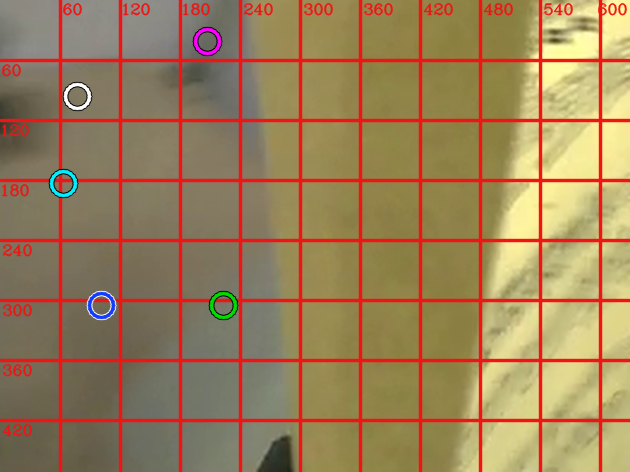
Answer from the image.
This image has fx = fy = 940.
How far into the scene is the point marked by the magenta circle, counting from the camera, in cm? 94.4 cm
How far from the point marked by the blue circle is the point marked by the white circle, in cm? 25.0 cm
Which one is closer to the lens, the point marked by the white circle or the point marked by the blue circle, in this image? the point marked by the blue circle
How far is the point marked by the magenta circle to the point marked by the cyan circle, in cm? 30.5 cm
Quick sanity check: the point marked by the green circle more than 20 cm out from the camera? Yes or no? yes
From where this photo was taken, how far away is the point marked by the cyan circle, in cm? 69.5 cm
